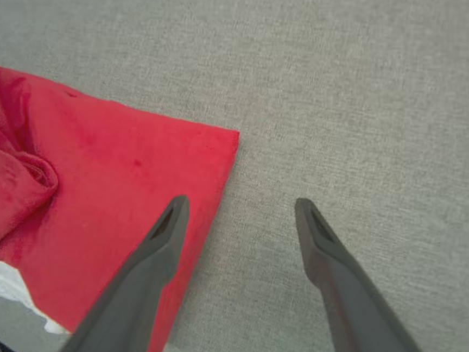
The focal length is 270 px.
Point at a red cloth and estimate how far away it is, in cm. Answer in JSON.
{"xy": [61, 166], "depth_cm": 17.6}
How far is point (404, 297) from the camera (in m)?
0.14
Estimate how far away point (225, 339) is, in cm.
15.6
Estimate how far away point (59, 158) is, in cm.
17.6
